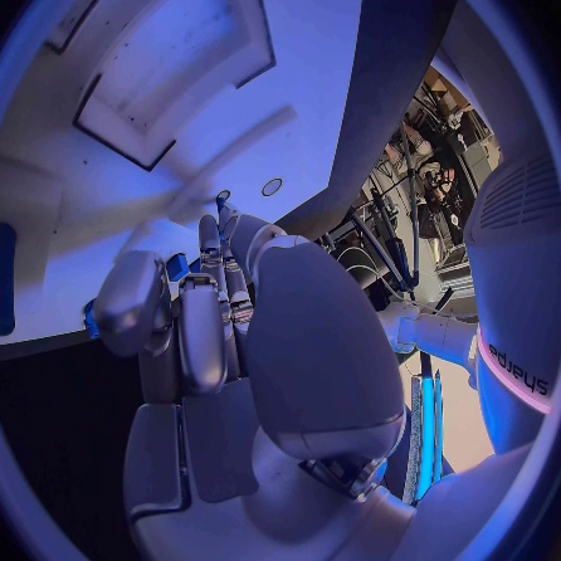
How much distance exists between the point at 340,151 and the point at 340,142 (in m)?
0.018

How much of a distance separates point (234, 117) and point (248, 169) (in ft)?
0.129

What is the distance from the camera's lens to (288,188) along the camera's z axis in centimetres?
18.3

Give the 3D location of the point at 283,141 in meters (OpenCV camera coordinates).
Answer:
(0.003, -0.084, 0.111)

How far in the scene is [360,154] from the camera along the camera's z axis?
206mm

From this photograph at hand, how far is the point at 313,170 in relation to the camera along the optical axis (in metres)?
0.182

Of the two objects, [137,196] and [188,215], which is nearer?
[137,196]

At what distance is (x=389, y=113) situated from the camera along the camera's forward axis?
0.144m

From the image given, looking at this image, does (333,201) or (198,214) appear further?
(333,201)

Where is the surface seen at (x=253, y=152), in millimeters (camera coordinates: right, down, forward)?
(-18, -71, 104)

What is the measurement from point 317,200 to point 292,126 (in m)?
0.191

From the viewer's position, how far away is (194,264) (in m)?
0.198

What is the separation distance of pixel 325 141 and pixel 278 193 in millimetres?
66

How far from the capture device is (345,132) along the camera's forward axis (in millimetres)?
146

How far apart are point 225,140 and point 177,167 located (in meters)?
0.033

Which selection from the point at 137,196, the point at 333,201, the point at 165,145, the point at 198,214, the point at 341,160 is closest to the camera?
the point at 165,145

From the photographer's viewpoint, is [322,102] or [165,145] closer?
[165,145]

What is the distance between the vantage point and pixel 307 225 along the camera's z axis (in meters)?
0.391

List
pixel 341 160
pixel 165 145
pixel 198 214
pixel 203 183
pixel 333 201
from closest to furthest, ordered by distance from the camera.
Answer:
pixel 165 145, pixel 203 183, pixel 198 214, pixel 341 160, pixel 333 201

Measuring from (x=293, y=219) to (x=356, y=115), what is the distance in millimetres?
184

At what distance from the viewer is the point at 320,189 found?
24.1cm

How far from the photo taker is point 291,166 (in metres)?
0.149

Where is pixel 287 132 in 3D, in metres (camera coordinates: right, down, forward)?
(0.006, -0.086, 0.106)
